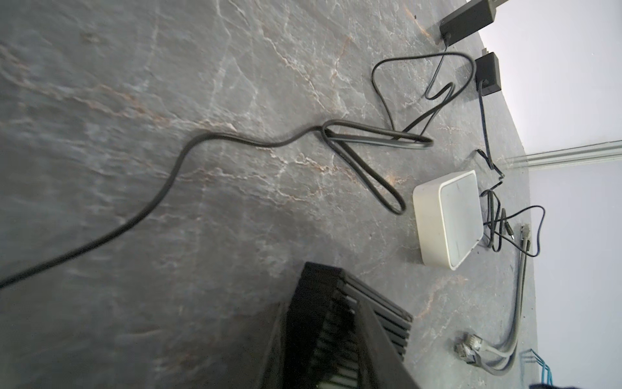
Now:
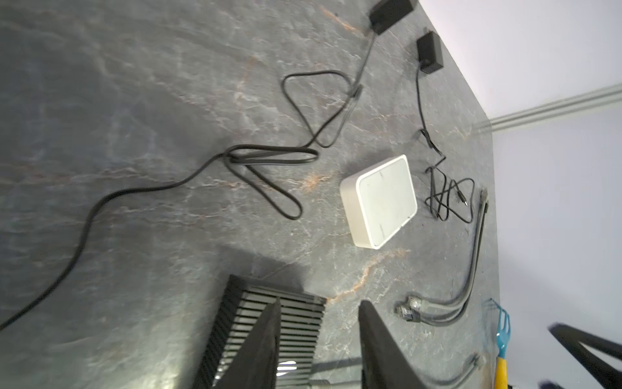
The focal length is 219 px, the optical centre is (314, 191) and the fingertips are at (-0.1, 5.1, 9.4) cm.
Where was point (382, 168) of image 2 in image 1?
[457, 179]
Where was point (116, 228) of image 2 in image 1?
[208, 192]
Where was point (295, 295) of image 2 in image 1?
[387, 302]
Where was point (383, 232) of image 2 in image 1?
[458, 251]
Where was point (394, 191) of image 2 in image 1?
[466, 207]
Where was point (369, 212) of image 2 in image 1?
[448, 225]
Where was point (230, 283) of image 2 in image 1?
[317, 273]
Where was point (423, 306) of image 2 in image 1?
[482, 348]
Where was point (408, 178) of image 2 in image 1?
[477, 196]
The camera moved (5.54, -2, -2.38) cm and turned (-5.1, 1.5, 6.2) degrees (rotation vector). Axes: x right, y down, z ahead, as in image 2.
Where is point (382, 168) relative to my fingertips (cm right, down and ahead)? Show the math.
Same point in image 1: (457, 179)
Lens distortion: small
Without the rotation = (457, 179) rotated by (5.1, -1.5, -6.2) degrees = (447, 145)
Disparity in x = 447 - 382 = 65 px
Pixels from centre = 447 - 314 = 133 px
Depth = (focal length * move right - pixels from centre * move ahead) / disparity = (219 * 5.54 - 133 * (-2.38)) / 65 = (1213.26 - (-316.54)) / 65 = 1529.8 / 65 = 23.5 cm
Right of the camera ~ 7.2 cm
Down from the camera ~ -2.3 cm
From the fingertips = (right, down, depth) - fingertips = (7.2, -2.3, 23.5) - (-0.1, 5.1, 9.4) = (7.3, -7.4, 14.1) cm
Would closing now pinch that exact spot? no
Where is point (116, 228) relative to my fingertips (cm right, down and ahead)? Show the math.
Same point in image 1: (208, 192)
Lens distortion: small
Without the rotation = (208, 192) rotated by (5.1, -1.5, -6.2) degrees = (200, 184)
Disparity in x = 200 - 116 = 84 px
Pixels from centre = 200 - 314 = -114 px
Depth = (focal length * move right - pixels from centre * move ahead) / disparity = (219 * 5.54 - (-114) * (-2.38)) / 84 = (1213.26 - 271.32) / 84 = 941.94 / 84 = 11.2 cm
Right of the camera = (x - centre x) * depth / focal length = (116 - 314) * 11.2 / 219 = -10.1 cm
Down from the camera = (y - centre y) * depth / focal length = (228 - 191) * 11.2 / 219 = 1.9 cm
From the fingertips = (right, down, depth) - fingertips = (-10.1, 1.9, 11.2) - (-0.1, 5.1, 9.4) = (-10.0, -3.2, 1.8) cm
Would closing now pinch that exact spot? no
